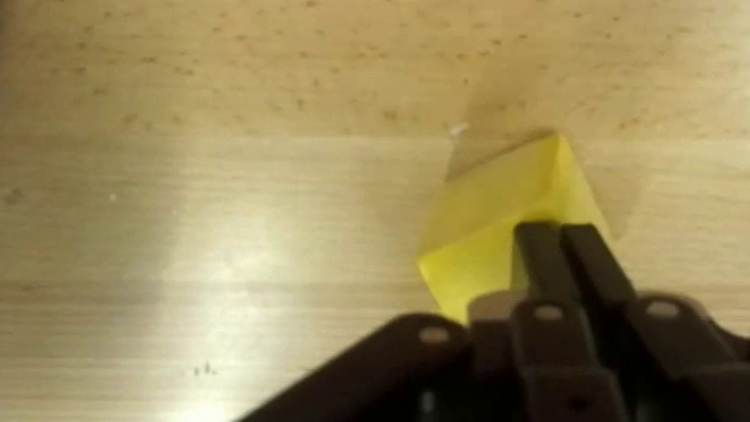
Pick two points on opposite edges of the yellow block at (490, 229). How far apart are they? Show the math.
Real span: about 4.6 cm
Endpoints: (419, 271), (584, 175)
Span in pixels = sqrt((584 - 419)^2 + (271 - 175)^2) = 191 px
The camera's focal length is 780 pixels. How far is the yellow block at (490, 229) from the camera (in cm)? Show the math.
Depth = focal length * real span / span in pixels = 780 * 4.6 / 191 = 18.8 cm
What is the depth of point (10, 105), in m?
0.189
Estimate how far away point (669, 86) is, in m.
0.187
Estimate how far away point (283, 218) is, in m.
0.205
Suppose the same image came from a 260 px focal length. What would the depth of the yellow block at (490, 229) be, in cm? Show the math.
Depth = focal length * real span / span in pixels = 260 * 4.6 / 191 = 6.3 cm
